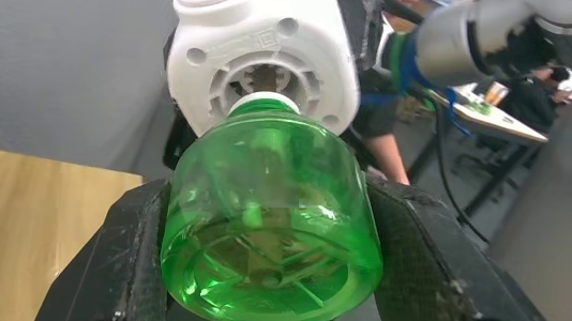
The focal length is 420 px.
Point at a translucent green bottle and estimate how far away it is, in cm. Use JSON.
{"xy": [271, 247], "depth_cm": 7.9}
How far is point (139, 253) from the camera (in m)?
0.068
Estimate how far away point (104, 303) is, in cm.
6.0
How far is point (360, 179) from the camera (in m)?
0.089
